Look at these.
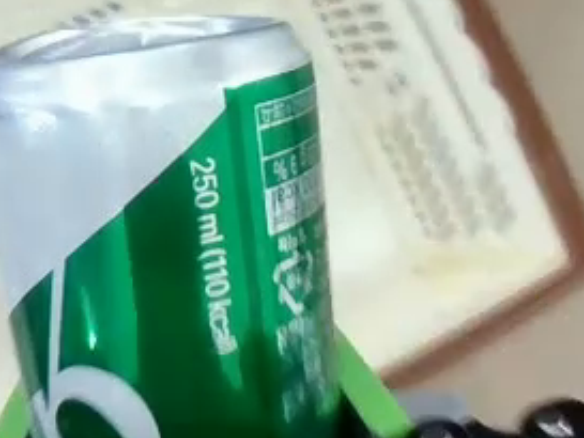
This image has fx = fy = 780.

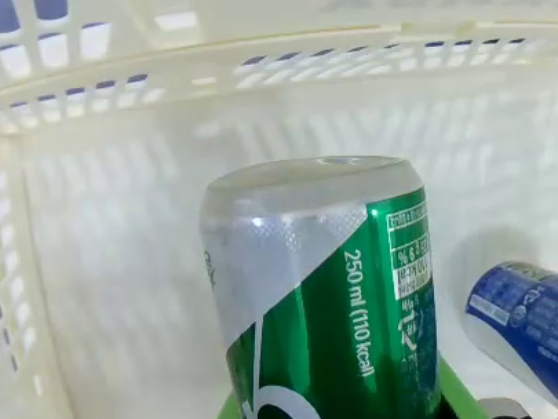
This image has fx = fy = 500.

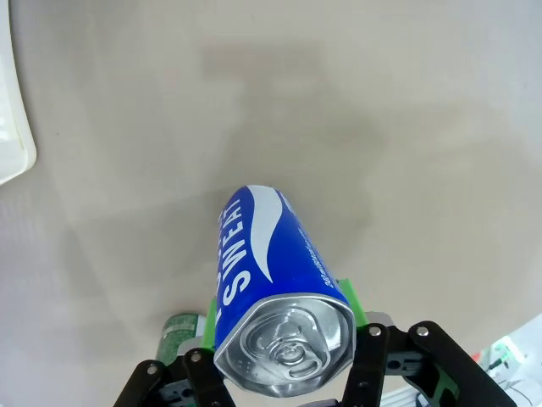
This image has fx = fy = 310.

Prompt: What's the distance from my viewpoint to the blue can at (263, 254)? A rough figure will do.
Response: 109 millimeters.

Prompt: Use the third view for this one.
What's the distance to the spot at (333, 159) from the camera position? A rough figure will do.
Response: 210 millimeters.

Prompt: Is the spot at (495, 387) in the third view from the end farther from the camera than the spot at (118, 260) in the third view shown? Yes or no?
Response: Yes.

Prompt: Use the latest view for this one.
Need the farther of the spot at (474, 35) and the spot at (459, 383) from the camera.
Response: The spot at (474, 35).

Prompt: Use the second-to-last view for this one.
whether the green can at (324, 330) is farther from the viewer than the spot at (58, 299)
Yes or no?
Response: No.

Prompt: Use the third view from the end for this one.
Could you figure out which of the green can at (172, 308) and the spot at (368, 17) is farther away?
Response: The spot at (368, 17).

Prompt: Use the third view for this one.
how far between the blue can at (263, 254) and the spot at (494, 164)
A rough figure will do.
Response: 259 millimeters.

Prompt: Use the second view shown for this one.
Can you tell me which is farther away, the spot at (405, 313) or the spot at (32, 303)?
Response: The spot at (32, 303).

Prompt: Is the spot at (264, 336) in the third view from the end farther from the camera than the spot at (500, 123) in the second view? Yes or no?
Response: No.

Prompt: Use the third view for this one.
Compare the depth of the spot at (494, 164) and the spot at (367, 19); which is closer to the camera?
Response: The spot at (367, 19).

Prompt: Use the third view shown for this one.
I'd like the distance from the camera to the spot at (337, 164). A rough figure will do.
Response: 211 millimeters.

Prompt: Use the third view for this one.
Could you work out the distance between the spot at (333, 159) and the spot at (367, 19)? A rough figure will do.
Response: 106 millimeters.

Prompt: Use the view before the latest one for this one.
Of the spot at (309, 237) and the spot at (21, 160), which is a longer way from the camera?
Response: The spot at (21, 160).

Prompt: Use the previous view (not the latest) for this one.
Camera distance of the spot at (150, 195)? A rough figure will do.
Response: 220 millimeters.

